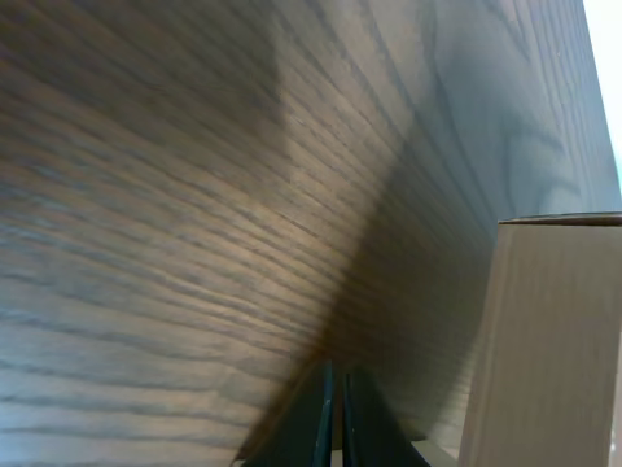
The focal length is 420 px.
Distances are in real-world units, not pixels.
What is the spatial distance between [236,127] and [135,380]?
3.44 inches

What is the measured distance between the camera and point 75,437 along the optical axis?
0.431 ft

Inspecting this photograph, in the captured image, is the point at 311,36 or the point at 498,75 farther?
the point at 498,75

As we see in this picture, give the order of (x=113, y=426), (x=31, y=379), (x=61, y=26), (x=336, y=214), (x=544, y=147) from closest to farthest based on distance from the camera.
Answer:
(x=61, y=26)
(x=31, y=379)
(x=113, y=426)
(x=336, y=214)
(x=544, y=147)

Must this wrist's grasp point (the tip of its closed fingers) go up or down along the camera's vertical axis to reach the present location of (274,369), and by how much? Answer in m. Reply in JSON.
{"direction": "down", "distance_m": 0.024}

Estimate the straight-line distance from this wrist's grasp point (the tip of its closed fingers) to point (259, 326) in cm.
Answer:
7.5

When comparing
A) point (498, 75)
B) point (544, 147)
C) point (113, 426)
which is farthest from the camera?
point (544, 147)

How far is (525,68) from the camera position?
23.4cm

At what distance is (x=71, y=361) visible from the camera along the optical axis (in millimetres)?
123

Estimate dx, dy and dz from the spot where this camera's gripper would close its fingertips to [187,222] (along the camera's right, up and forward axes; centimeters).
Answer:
(-4.3, 3.7, 3.7)

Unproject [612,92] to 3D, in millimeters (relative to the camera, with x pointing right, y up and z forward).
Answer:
(245, 114, 325)

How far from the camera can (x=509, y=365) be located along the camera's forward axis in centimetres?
12.7

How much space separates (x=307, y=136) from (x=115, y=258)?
0.074 m

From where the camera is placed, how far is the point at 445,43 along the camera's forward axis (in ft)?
0.599

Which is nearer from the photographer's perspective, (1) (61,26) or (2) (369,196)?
(1) (61,26)

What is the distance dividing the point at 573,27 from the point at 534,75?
0.052 m

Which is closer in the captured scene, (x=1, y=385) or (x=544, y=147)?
(x=1, y=385)

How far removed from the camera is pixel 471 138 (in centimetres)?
22.1

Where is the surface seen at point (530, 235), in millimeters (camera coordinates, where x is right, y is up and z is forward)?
(70, -1, 130)

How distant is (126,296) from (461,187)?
17.9cm

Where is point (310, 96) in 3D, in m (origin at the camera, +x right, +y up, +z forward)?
(0.000, 0.047, 0.146)

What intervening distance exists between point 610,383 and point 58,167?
154 mm

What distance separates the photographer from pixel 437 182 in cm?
21.4

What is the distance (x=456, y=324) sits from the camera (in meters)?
0.287

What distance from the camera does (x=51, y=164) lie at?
105 millimetres

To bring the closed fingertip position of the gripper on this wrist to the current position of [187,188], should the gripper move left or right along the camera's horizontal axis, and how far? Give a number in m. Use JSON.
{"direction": "left", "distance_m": 0.042}
